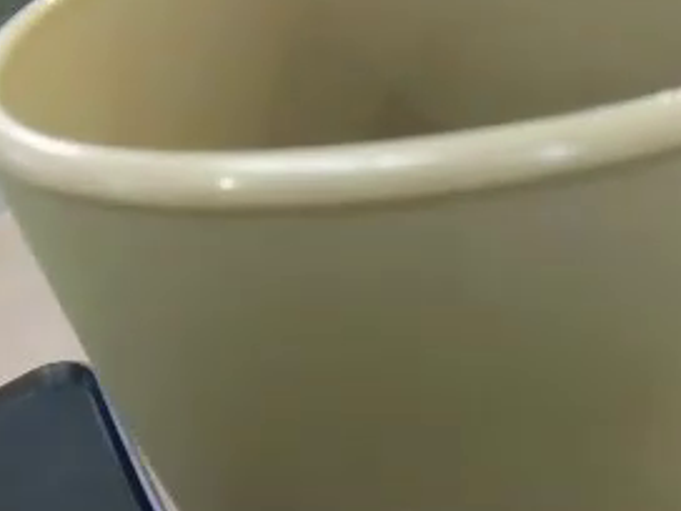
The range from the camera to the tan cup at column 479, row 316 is 2.0 inches.
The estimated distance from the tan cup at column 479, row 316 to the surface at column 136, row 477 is 22.6 inches.
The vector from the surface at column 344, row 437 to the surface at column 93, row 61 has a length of 2.0 inches.
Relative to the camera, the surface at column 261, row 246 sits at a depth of 1.9 inches.
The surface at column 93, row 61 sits 3.5 inches from the camera.
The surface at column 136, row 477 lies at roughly 23.1 inches from the camera.
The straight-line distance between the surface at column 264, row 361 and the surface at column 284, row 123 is 2.4 inches.
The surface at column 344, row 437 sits 2.3 inches from the camera.
